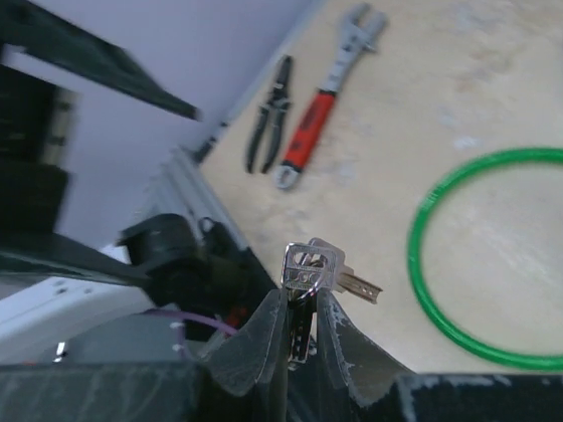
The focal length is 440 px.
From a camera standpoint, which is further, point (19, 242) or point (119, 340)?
point (119, 340)

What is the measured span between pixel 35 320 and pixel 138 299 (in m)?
0.09

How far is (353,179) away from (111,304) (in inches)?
11.13

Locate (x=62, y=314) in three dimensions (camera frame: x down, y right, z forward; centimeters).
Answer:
(9.8, -20.6, 42.0)

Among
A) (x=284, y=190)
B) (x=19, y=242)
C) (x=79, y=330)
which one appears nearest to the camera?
(x=19, y=242)

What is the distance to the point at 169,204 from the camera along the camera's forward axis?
0.70 meters

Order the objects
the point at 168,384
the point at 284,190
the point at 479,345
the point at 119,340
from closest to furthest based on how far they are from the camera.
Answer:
the point at 168,384
the point at 479,345
the point at 284,190
the point at 119,340

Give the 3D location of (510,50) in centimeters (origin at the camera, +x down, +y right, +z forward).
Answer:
(-15.6, 22.3, 41.4)

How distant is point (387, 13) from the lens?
53.5 centimetres

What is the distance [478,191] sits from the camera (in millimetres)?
389

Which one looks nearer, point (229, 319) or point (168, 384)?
point (168, 384)

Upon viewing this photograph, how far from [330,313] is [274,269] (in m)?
0.41

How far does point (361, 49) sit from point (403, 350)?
35.5 centimetres

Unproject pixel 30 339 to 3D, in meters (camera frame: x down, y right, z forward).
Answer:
(0.121, -0.236, 0.420)

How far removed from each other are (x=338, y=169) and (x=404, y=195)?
9.5 cm

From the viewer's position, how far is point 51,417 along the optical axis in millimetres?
32

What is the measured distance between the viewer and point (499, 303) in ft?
1.14

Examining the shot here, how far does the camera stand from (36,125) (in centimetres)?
23.6

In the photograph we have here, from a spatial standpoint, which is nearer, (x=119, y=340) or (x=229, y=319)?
(x=229, y=319)

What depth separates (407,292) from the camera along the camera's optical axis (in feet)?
1.32

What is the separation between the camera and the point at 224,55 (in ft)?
2.22

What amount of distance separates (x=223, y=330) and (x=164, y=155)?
345 millimetres

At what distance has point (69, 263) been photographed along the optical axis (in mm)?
216
